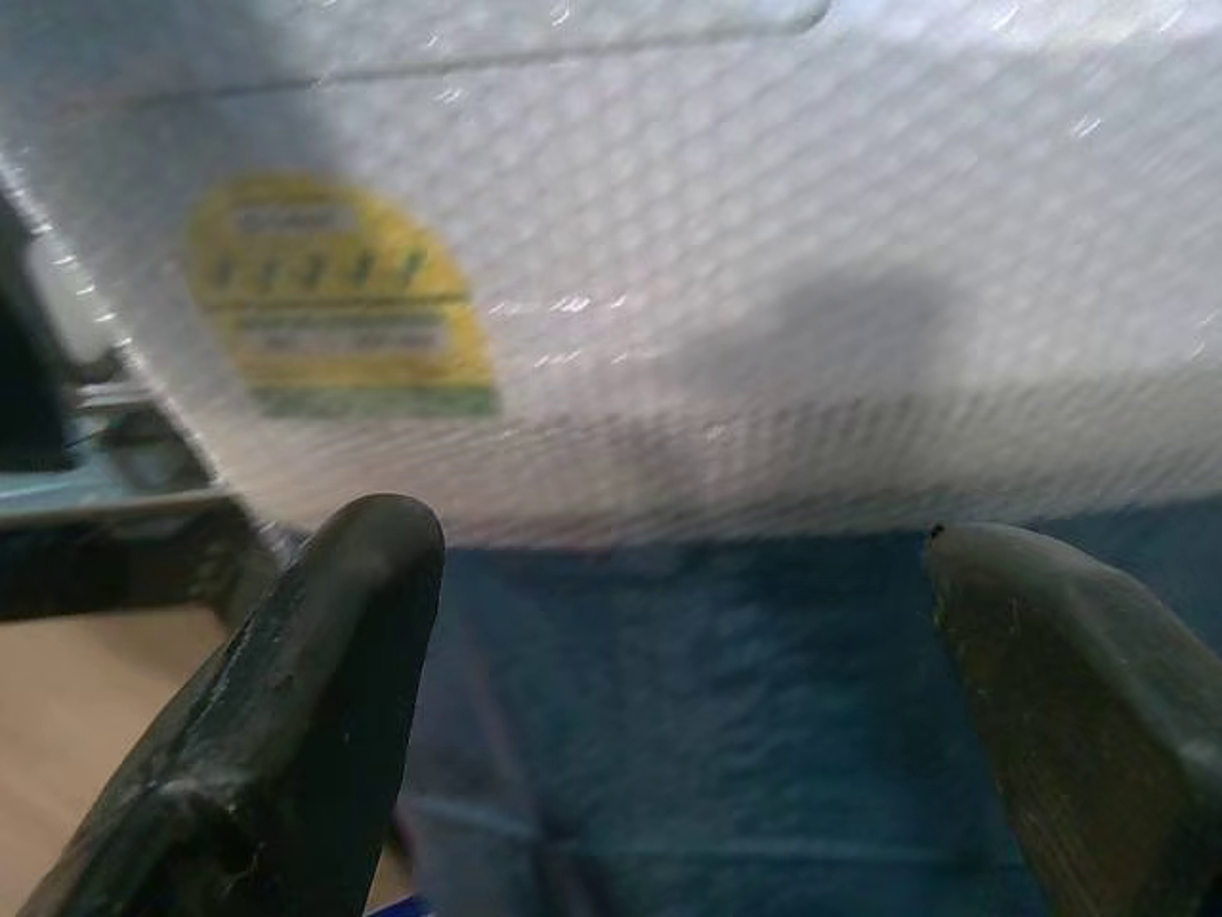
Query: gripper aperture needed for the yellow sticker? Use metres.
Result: My estimate is 0.078 m.
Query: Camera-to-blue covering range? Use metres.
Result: About 0.337 m.
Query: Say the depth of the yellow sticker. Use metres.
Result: The camera is 0.211 m from the yellow sticker.
